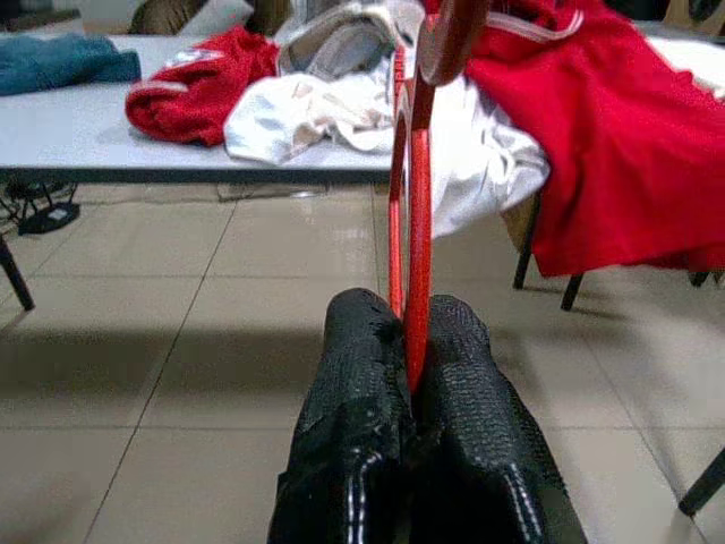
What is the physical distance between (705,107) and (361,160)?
31.3 centimetres

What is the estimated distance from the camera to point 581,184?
0.369 metres

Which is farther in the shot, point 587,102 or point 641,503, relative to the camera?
point 641,503

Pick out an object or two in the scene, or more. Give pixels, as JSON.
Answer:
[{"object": "red hanger", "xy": [409, 214]}]

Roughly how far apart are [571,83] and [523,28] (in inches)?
2.70

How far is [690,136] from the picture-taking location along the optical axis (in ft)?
1.238

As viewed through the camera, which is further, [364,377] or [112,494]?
[112,494]

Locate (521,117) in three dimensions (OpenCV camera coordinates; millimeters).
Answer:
(138, -130, 390)

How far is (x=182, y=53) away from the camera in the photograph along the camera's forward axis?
557mm

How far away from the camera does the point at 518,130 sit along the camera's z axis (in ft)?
1.289

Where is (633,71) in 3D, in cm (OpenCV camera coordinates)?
(27.4, -19.8, 45.6)

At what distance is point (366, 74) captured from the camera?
0.478 metres

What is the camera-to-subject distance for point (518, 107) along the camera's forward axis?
393 mm

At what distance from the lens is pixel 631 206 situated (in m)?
0.361

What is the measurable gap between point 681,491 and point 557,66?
89.2cm

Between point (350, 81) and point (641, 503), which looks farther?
point (641, 503)

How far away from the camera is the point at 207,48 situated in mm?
600

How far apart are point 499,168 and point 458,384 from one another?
0.336 metres
